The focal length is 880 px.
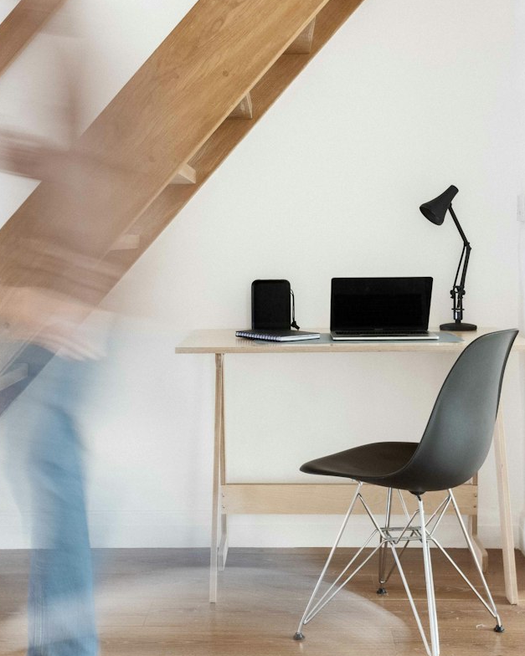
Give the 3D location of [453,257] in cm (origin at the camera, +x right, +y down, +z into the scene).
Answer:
(70, -26, 321)

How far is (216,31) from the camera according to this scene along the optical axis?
211cm

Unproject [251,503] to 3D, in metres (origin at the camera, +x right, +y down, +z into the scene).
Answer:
(-0.04, 0.60, 3.04)

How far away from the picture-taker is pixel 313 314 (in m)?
3.22

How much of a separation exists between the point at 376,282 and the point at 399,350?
310 millimetres

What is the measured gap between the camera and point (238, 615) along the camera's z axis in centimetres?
262

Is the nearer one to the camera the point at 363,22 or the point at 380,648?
the point at 380,648

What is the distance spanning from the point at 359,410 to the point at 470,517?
55 cm

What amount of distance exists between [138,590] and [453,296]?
1444 mm

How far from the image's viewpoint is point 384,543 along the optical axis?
2.77 m

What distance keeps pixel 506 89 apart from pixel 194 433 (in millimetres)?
1695

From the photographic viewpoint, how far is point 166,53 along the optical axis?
212cm

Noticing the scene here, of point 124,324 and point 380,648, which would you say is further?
point 124,324

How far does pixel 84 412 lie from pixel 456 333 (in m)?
1.38

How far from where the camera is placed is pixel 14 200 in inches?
127

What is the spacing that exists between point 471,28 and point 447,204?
690 mm

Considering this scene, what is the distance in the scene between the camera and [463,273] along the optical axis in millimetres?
3045

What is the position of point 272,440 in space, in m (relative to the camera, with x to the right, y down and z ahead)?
(0.04, 0.42, 3.27)

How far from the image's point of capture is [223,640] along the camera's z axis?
244cm

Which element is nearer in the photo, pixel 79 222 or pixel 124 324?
pixel 79 222

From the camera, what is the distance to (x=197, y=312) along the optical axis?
326 cm
